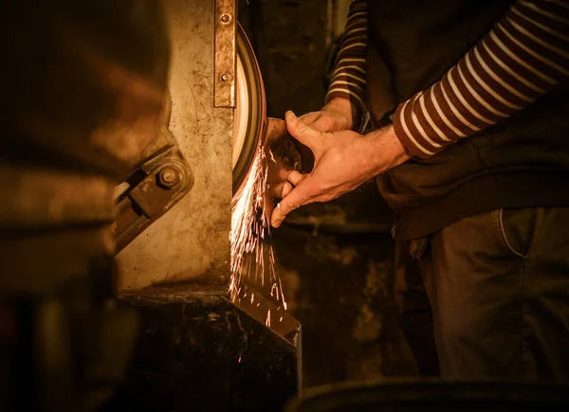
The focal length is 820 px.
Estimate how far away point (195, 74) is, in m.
1.072
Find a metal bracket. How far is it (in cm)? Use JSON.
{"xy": [151, 192], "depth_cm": 104.6}
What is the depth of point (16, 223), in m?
0.747
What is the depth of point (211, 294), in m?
1.052
